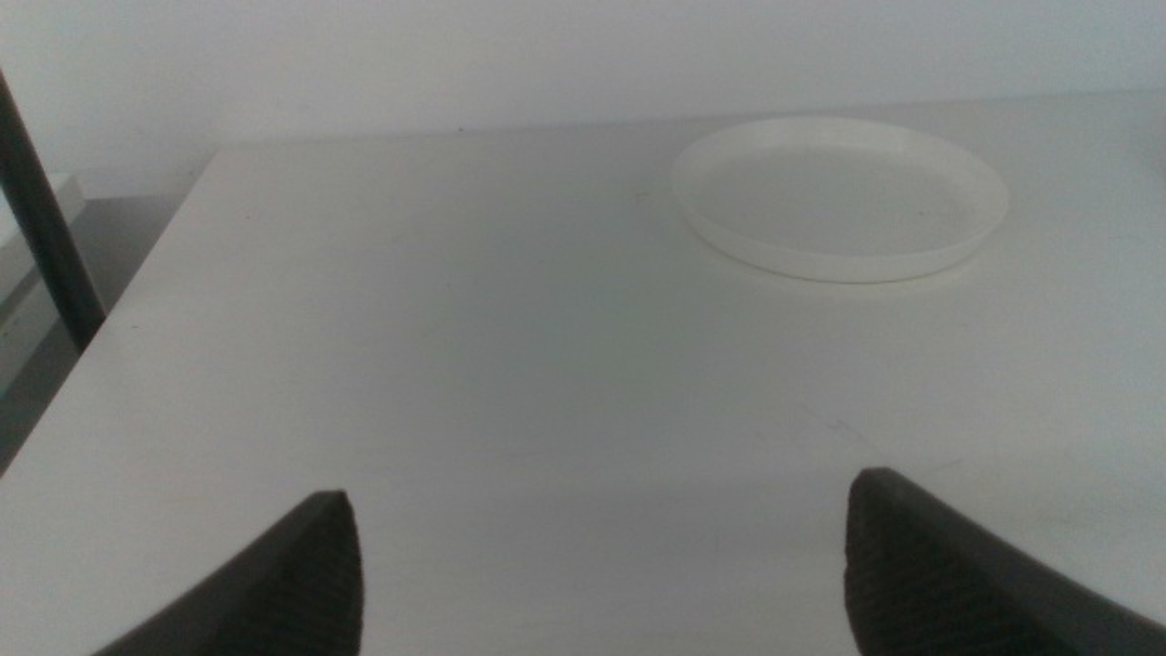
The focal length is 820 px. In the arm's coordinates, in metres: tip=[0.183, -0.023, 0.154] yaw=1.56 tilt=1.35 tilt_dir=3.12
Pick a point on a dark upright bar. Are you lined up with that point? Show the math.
Dark upright bar: pixel (44, 217)
Spot straight below the gripper: below the picture
Gap right in the picture ≈ -0.252 m
Gap up in the picture ≈ 0.269 m
Picture right, in the arm's axes = (cos(yaw), sin(yaw)) = (cos(1.56), sin(1.56)) = (0.011, 1.000)
Picture up, in the arm's axes = (-sin(yaw), cos(yaw)) = (-1.000, 0.011)
Move = gap right · picture right + gap up · picture up = -0.252 · (0.011, 1.000) + 0.269 · (-1.000, 0.011) = (-0.272, -0.249) m
New position = tip + move = (0.183, -0.023) + (-0.272, -0.249) = (-0.089, -0.272) m
Distance to move = √((-0.272)² + (-0.249)²) = 0.369 m
Lined up (within 0.02 m)? 0.369 ≥ 0.02, so no
